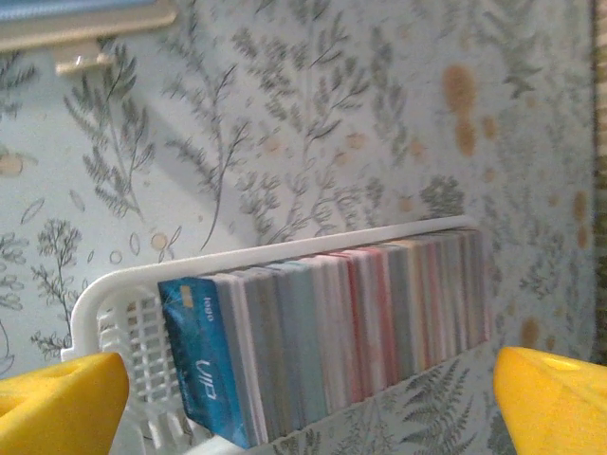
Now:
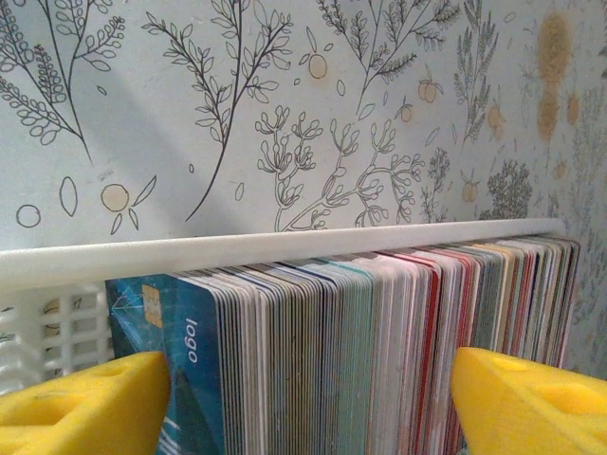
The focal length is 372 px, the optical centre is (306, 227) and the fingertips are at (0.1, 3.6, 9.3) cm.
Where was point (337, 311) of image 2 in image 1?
[286, 286]
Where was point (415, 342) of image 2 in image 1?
[345, 305]
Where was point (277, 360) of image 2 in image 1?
[254, 314]
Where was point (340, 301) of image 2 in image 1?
[286, 281]
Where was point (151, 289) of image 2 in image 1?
[185, 287]
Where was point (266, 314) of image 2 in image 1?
[243, 289]
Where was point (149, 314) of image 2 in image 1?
[185, 301]
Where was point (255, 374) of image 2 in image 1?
[242, 322]
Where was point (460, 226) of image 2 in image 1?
[379, 230]
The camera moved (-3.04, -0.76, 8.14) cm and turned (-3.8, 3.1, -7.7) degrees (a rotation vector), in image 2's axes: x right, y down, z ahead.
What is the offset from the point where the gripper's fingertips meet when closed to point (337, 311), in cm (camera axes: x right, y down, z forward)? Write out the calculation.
In image 1: (286, 286)
Lens distortion: small
Without the rotation = (286, 286) rotated by (3.8, -3.1, 7.7) degrees = (260, 257)
Disparity in x = 260 - 337 = -77 px
Pixels from centre = 260 - 306 = -46 px
Depth = (focal length * move right - pixels from centre * move ahead) / disparity = (372 * (-3.04) - (-46) * 8.14) / (-77) = (-1130.88 - (-374.44)) / (-77) = -756.44 / (-77) = 9.8 cm
Right of the camera = (x - centre x) * depth / focal length = (337 - 306) * 9.8 / 372 = 0.8 cm
Down from the camera = (y - centre y) * depth / focal length = (311 - 227) * 9.8 / 372 = 2.2 cm
From the fingertips = (right, down, depth) - fingertips = (0.8, 2.2, 9.8) - (0.1, 3.6, 9.3) = (0.7, -1.4, 0.5) cm
Between the fingers? maybe
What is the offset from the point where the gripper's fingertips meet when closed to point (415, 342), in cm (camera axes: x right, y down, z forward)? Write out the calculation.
In image 1: (345, 305)
Lens distortion: small
Without the rotation = (345, 305) rotated by (3.8, -3.1, 7.7) degrees = (315, 282)
Disparity in x = 315 - 415 = -100 px
Pixels from centre = 315 - 306 = 9 px
Depth = (focal length * move right - pixels from centre * move ahead) / disparity = (372 * (-3.04) - 9 * 8.14) / (-100) = (-1130.88 - 73.26) / (-100) = -1204.14 / (-100) = 12.0 cm
Right of the camera = (x - centre x) * depth / focal length = (415 - 306) * 12.0 / 372 = 3.5 cm
Down from the camera = (y - centre y) * depth / focal length = (342 - 227) * 12.0 / 372 = 3.7 cm
From the fingertips = (right, down, depth) - fingertips = (3.5, 3.7, 12.0) - (0.1, 3.6, 9.3) = (3.4, 0.1, 2.7) cm
Between the fingers? no
